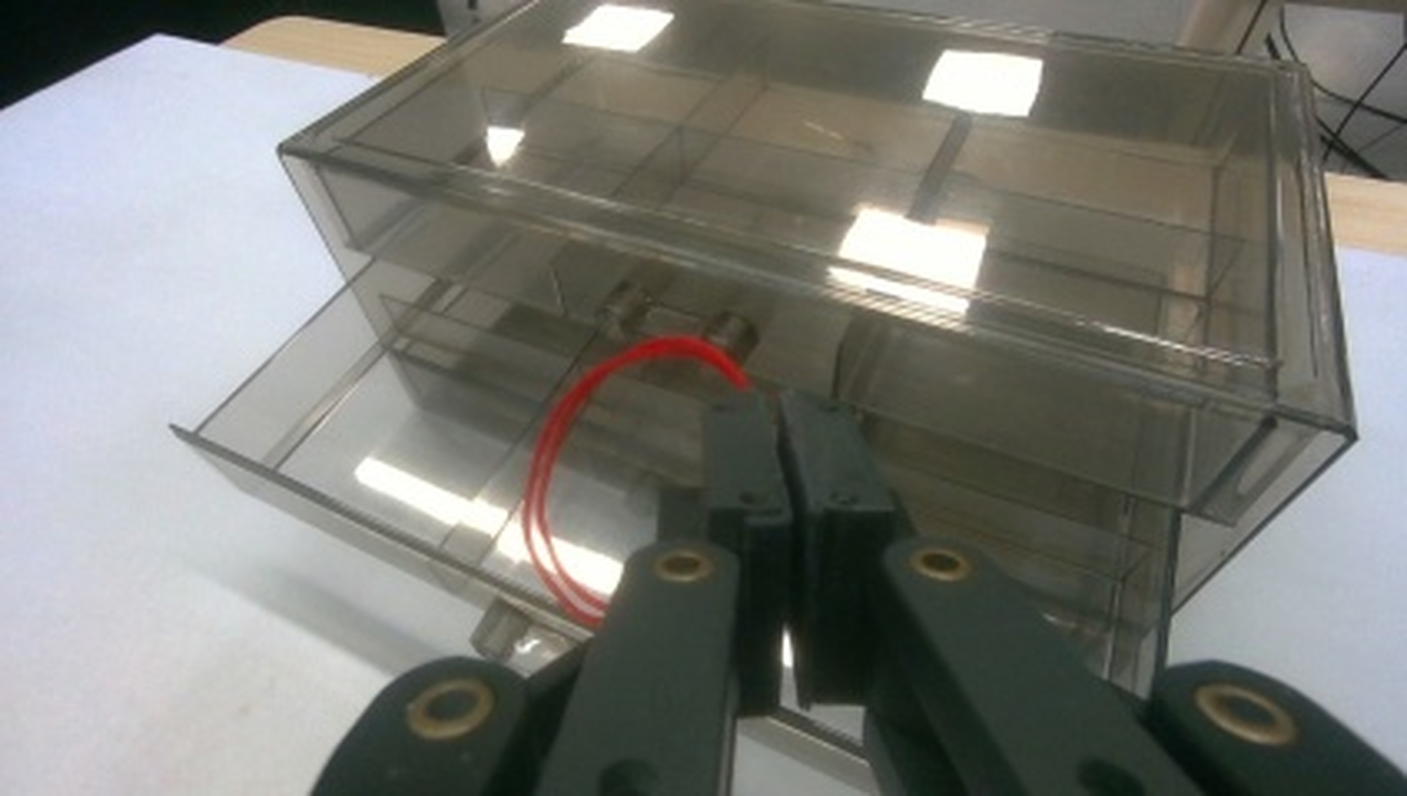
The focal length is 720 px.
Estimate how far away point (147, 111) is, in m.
0.42
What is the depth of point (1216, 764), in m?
0.05
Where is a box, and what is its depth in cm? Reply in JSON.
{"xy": [1063, 339], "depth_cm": 12.4}
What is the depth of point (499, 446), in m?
0.25
